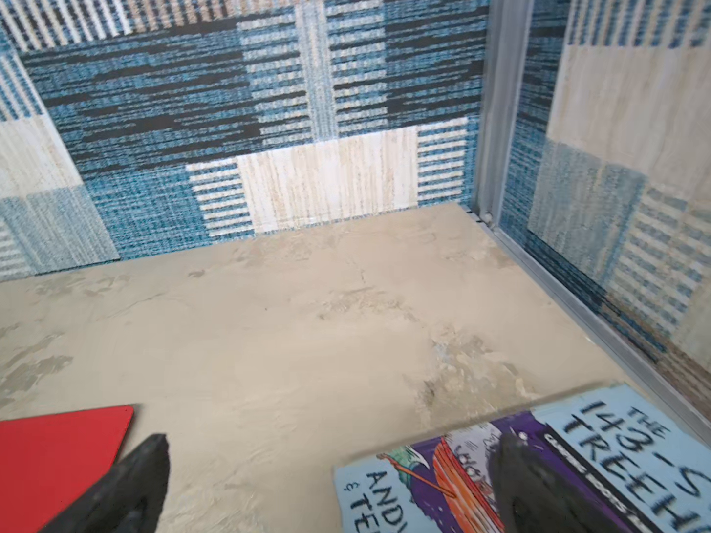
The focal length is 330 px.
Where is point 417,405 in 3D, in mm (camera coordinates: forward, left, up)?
(246, -44, -96)

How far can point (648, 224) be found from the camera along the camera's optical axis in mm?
292

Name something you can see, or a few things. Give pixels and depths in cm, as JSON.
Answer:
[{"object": "blue-purple paperback book", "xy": [603, 462], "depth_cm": 18.7}]

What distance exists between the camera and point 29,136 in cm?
39.0

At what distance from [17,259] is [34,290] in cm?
9.0

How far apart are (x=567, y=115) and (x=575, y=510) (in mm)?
383

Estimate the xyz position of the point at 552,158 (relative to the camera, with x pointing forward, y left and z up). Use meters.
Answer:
(0.389, -0.219, 0.114)

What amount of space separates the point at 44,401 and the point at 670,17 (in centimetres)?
56.7

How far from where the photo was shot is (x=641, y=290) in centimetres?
30.8

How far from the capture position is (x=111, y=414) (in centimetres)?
25.4

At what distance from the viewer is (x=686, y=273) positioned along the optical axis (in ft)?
0.88

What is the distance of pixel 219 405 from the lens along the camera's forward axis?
257 millimetres

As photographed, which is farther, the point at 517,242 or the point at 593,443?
the point at 517,242

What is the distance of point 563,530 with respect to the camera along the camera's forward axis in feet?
0.23

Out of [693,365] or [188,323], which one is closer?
[693,365]

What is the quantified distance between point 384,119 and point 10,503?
49.9 centimetres

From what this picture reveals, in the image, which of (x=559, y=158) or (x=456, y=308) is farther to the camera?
(x=559, y=158)

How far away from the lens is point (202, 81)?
0.40 meters
